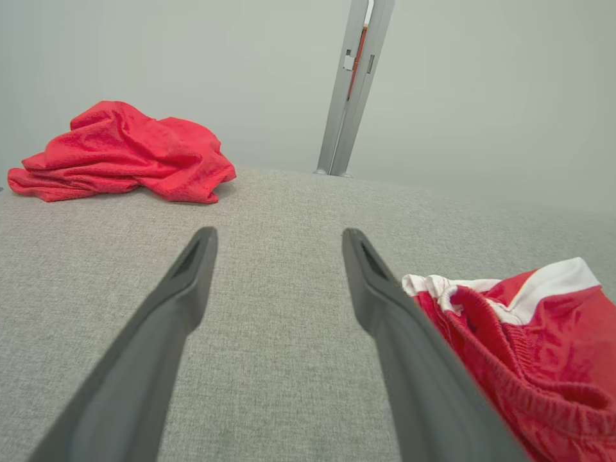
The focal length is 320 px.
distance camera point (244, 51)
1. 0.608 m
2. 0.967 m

1

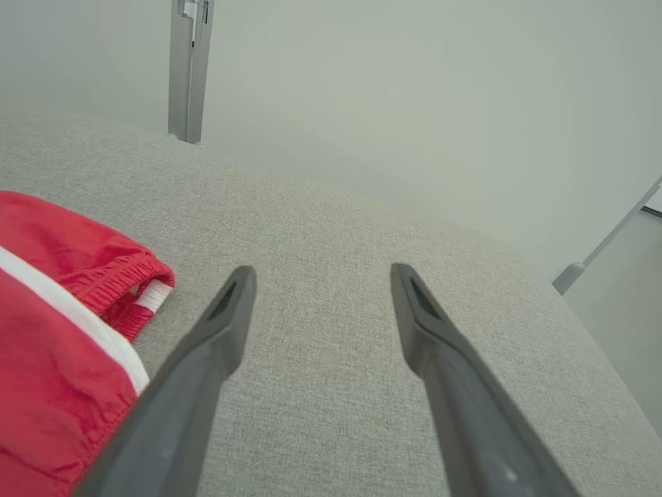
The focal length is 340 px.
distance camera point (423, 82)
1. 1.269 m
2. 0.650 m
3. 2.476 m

2

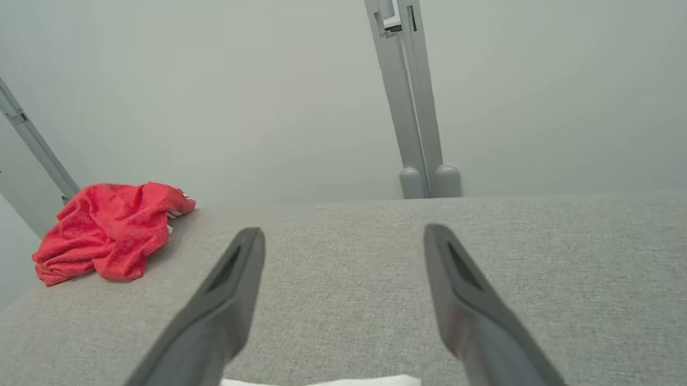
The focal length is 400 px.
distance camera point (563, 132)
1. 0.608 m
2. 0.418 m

1

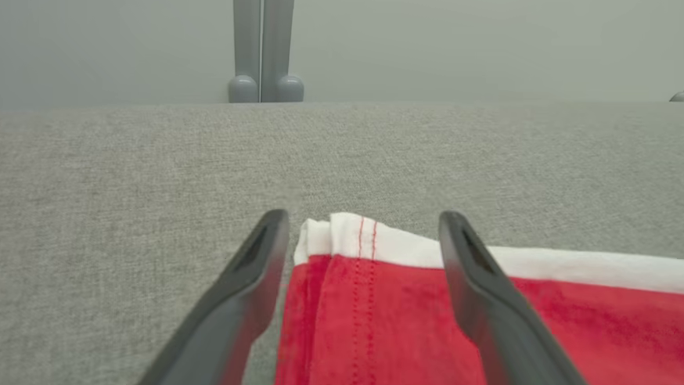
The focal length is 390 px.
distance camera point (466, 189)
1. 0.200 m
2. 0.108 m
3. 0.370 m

1

